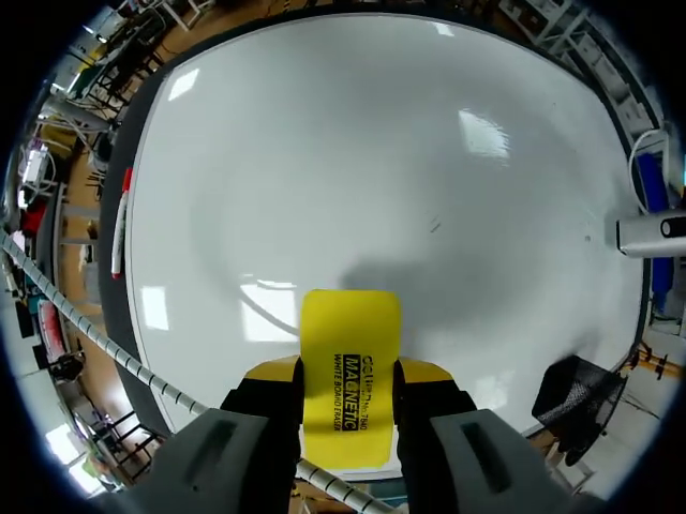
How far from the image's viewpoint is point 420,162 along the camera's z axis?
16.2cm

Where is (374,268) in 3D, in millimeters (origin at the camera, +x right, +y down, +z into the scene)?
(19, 4, 164)

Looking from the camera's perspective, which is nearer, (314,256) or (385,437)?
(385,437)

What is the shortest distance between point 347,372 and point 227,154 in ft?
0.656

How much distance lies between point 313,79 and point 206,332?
10.27 inches

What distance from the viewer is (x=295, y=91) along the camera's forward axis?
166mm

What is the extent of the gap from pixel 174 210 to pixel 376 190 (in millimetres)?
196

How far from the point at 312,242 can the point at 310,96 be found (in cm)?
13.8

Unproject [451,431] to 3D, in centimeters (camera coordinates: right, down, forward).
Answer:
(2.9, 4.7, 4.5)

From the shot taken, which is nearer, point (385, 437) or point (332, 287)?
point (385, 437)

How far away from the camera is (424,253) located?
16.3 cm

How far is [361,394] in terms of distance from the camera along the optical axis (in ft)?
0.293

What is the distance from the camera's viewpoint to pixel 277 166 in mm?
167

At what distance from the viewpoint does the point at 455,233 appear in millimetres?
161

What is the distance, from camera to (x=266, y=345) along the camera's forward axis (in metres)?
0.169

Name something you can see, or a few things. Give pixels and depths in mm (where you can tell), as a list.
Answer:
- basket (580, 403)
- whiteboard (375, 160): 163 mm
- eraser (351, 368): 92 mm

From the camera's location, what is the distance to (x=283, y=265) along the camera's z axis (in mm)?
167
